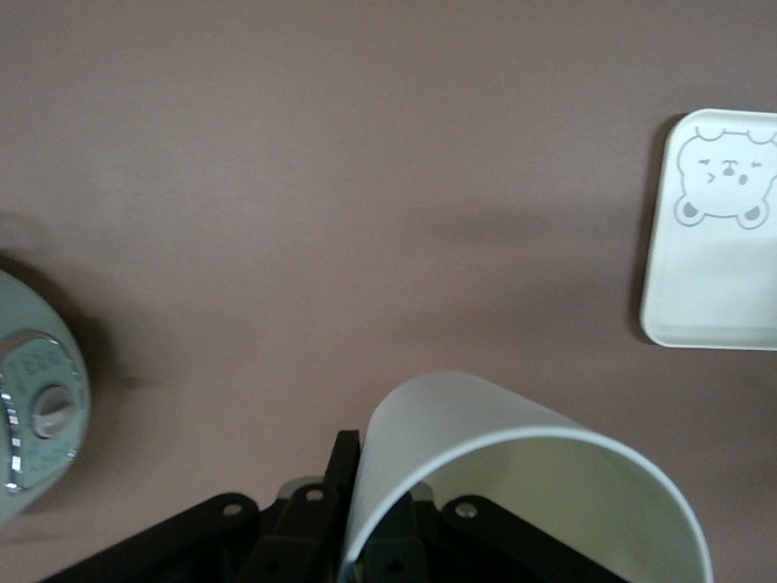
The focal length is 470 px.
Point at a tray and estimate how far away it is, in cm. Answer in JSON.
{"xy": [718, 279], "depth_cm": 45.3}
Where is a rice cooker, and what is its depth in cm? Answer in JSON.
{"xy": [32, 414], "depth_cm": 34.1}
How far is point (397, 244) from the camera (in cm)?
43.4
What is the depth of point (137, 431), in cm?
45.5
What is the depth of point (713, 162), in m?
0.432
